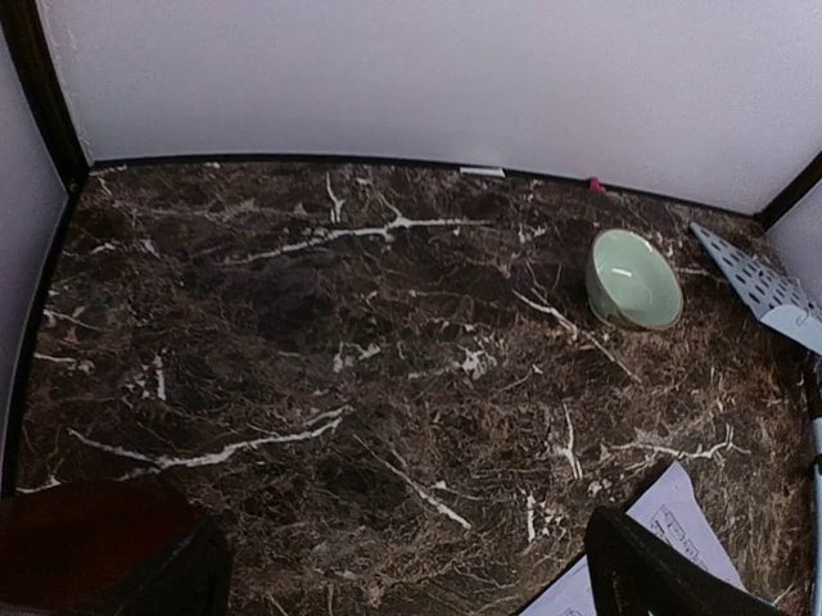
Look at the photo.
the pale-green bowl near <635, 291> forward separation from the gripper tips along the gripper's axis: 34.2 centimetres
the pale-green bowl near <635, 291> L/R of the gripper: right
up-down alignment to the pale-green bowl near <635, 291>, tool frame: 7.1 centimetres down
